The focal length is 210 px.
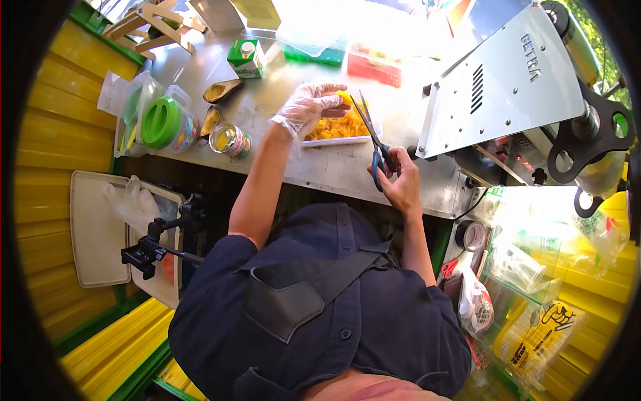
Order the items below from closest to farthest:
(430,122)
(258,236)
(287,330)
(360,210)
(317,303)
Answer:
(287,330)
(317,303)
(258,236)
(430,122)
(360,210)

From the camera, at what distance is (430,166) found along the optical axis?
1.717 ft

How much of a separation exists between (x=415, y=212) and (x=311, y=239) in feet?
0.736

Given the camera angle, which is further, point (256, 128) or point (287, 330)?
point (256, 128)

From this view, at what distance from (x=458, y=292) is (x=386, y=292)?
484mm

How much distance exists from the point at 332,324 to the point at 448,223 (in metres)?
0.532

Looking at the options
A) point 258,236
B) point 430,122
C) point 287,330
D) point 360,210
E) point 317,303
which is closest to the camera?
point 287,330

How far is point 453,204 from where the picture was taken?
1.754ft

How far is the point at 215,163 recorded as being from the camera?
497 mm

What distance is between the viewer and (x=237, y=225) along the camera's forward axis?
366mm

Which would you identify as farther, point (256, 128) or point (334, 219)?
point (256, 128)

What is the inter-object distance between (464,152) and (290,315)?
0.428m

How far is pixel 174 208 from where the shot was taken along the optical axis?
575 millimetres

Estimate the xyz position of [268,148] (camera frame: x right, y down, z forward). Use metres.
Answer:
(-0.105, -0.077, 0.339)

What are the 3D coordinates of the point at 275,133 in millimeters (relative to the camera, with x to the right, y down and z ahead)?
(-92, -104, 335)

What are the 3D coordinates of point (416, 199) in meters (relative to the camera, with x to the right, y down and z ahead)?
(0.183, 0.012, 0.406)

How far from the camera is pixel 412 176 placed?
1.286 feet

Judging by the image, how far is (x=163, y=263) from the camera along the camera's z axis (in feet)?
2.041

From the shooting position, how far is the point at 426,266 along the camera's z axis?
15.77 inches

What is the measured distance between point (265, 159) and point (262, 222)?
0.123 meters

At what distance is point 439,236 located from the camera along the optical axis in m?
0.609

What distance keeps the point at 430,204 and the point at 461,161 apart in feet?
0.604
